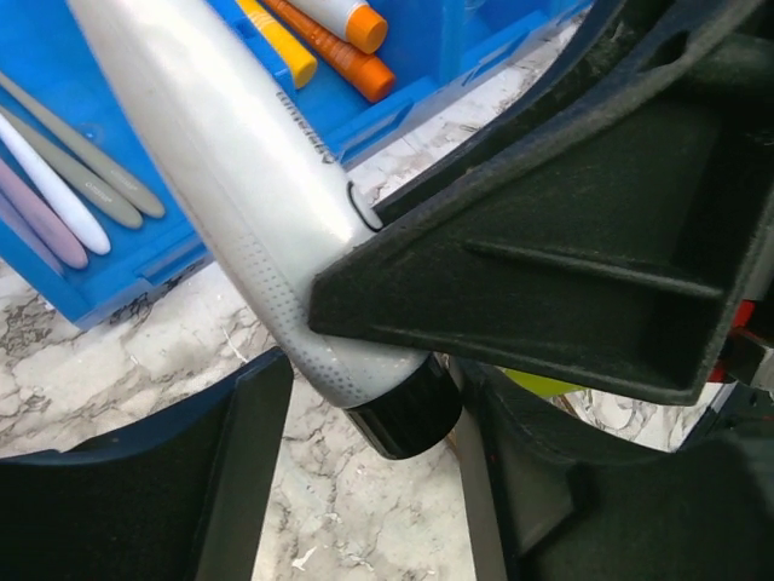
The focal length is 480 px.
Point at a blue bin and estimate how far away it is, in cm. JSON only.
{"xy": [442, 49], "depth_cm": 33.9}
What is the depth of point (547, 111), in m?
0.10
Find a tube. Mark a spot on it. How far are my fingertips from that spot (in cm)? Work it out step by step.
Where the fingertips would meet: pixel (368, 356), depth ≈ 14.9 cm
Tube: pixel (261, 188), depth ≈ 9.6 cm
Forward = object depth - fingertip depth = 9.6 - 14.9 = -5.3 cm
Right of the fingertips ≈ -1.9 cm
Down from the fingertips ≈ -4.0 cm
Straight-line distance = √(forward² + right² + down²) = √((-5.3)² + (-1.9)² + (-4.0)²) = 6.9 cm
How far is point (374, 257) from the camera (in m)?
0.09
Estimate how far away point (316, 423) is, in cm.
32.7
